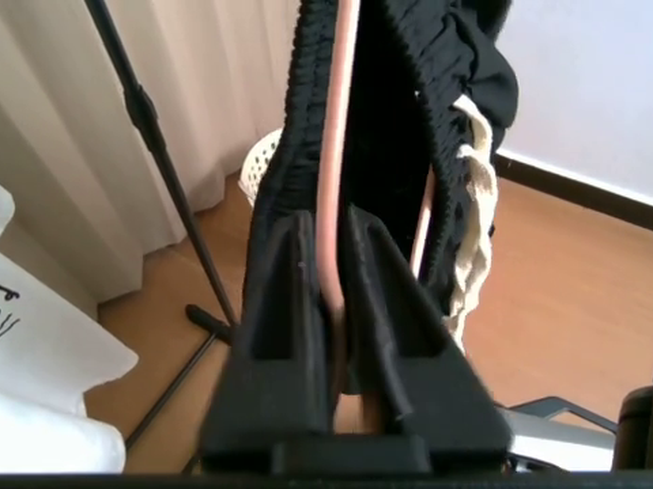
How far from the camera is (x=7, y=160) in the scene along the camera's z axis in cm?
79.3

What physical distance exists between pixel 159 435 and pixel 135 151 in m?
0.701

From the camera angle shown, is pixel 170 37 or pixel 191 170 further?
pixel 191 170

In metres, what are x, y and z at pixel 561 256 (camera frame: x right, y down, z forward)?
(0.711, 0.034, 1.409)

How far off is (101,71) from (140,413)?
81.9cm

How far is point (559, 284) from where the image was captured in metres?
1.350

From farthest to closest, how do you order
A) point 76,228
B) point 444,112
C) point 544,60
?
point 544,60, point 76,228, point 444,112

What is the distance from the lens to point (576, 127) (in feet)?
4.434

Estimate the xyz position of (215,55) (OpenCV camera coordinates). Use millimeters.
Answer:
(-301, -516, 1186)

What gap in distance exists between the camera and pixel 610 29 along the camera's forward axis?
1130 mm

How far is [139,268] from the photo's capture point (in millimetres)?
1287

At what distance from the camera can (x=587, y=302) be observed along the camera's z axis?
131.4 centimetres

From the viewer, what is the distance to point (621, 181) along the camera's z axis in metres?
1.423

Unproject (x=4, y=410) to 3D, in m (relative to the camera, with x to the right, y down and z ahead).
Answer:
(-0.367, 0.191, 0.480)

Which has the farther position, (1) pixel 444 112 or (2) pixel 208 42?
(2) pixel 208 42

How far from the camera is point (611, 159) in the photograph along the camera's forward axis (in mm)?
1382

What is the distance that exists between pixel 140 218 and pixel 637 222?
5.017 ft

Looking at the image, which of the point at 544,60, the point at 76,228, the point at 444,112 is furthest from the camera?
the point at 544,60

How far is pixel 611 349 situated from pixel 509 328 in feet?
0.845

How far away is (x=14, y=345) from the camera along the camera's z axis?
0.572 meters

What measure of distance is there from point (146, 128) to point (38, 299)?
27.5cm

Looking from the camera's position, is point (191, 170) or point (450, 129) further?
point (191, 170)

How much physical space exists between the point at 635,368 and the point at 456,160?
4.343 feet
